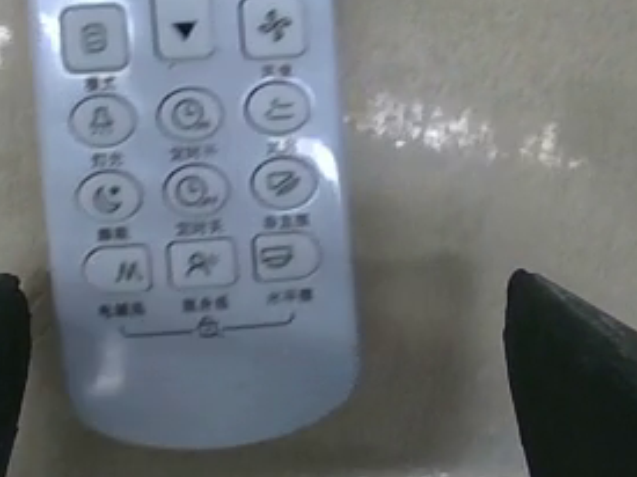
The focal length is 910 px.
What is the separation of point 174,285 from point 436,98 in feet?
0.19

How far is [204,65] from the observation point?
0.13 m

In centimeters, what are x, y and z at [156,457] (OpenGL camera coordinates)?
(-2.9, -3.8, -16.2)

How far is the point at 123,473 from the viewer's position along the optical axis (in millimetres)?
162

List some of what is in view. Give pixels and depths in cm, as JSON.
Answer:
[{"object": "remote control", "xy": [174, 33], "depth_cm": 13.2}]

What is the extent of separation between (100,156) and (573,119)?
0.277ft

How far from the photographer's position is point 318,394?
14.2cm

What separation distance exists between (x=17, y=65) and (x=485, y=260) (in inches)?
3.49

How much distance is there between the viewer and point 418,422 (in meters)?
0.17

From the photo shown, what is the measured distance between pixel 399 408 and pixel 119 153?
70 millimetres

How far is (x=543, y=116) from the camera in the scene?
16.4 centimetres

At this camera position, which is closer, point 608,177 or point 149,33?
point 149,33

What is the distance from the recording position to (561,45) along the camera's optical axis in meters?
0.16

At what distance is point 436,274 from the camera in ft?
0.54

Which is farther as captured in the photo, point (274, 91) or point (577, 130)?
point (577, 130)

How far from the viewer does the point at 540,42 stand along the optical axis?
162 millimetres

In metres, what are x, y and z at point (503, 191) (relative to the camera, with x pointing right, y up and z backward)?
(0.033, 0.009, -0.165)

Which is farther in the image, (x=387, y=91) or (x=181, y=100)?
(x=387, y=91)
